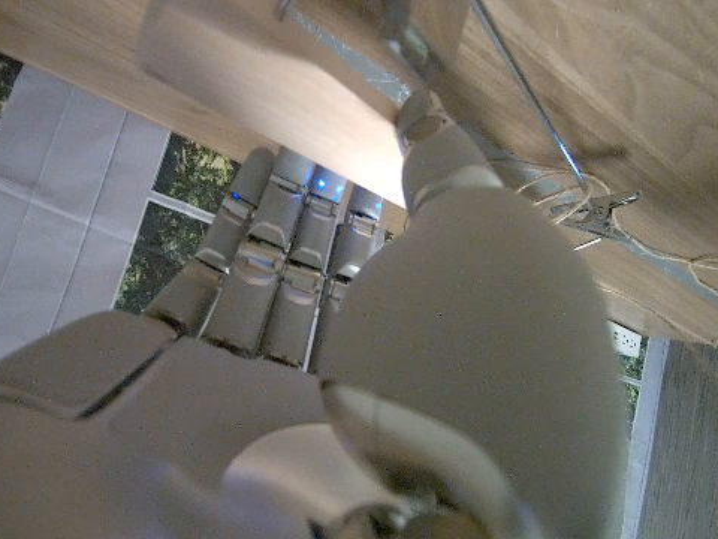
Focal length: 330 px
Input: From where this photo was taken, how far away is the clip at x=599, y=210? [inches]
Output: 13.1 inches.
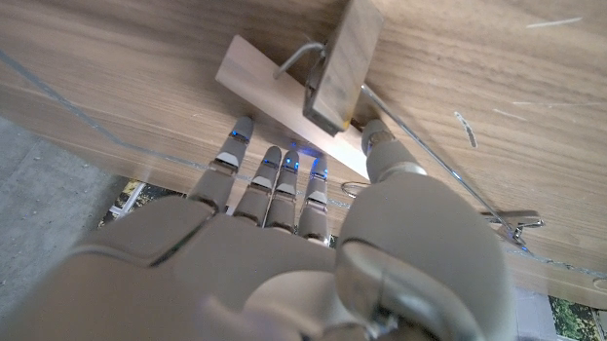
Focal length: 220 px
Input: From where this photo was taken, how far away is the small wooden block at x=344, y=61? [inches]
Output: 3.3 inches.
